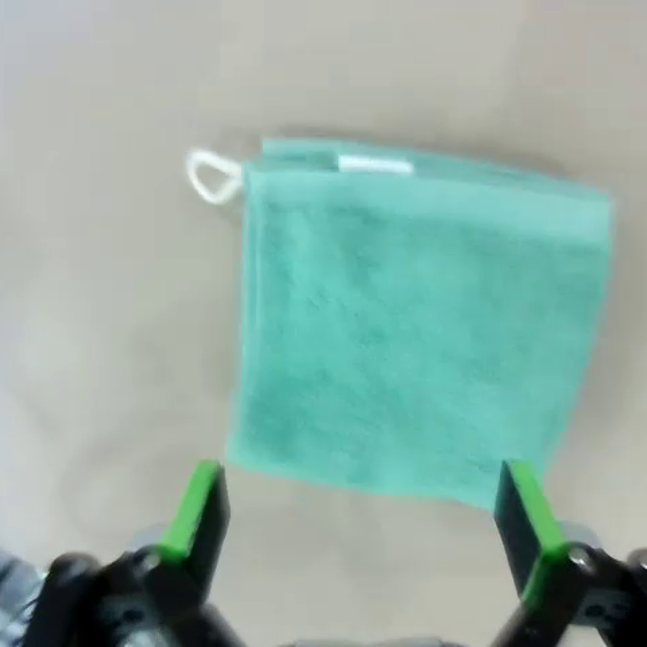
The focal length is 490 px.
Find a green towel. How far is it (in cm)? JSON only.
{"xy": [418, 336], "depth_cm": 24.4}
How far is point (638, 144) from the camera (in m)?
0.20
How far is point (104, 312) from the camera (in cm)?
29.4
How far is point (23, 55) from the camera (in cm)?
24.7
